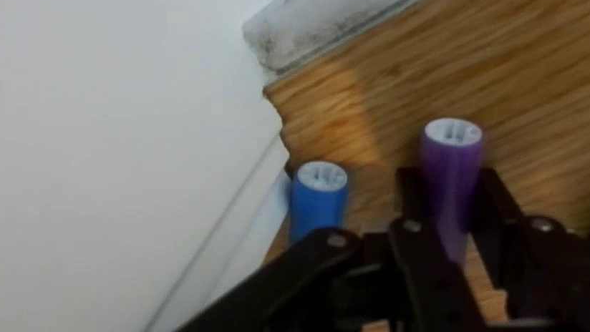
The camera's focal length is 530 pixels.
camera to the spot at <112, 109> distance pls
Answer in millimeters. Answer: roughly 119 mm
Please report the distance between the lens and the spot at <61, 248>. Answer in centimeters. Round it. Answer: roughly 10 cm
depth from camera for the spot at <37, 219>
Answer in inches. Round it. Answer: roughly 4 in
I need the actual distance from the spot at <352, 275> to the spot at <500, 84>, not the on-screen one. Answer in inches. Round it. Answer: roughly 3 in
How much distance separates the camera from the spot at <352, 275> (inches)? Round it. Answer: roughly 5 in
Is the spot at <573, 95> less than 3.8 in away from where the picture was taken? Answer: no
